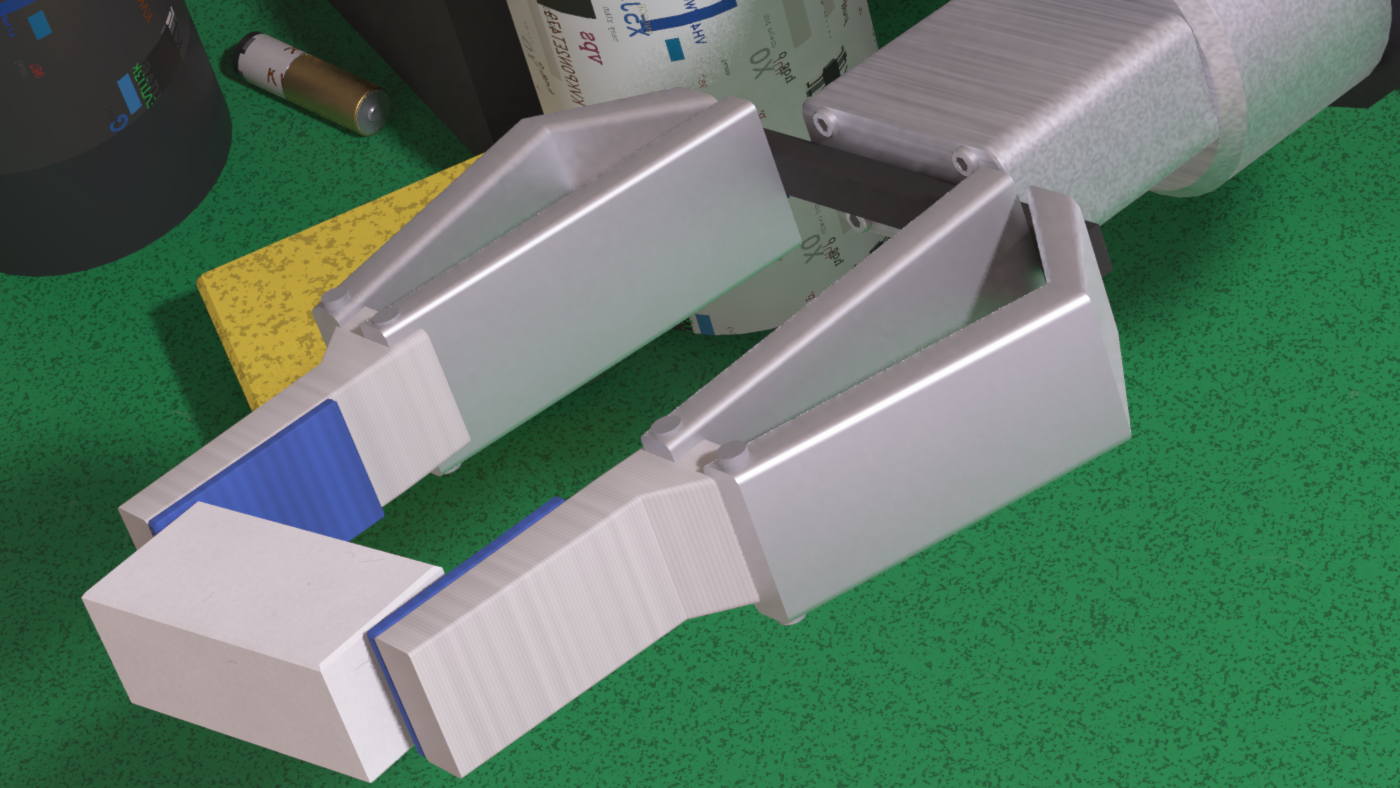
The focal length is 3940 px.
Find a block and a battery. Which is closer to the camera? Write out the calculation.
Block: at (262, 635), depth: about 55.1 cm
Battery: at (311, 83), depth: about 109.6 cm
Depths: 55.1 < 109.6
Closer to the camera: block
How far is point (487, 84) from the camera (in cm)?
104.0
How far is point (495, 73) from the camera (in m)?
1.039
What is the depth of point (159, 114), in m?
1.066
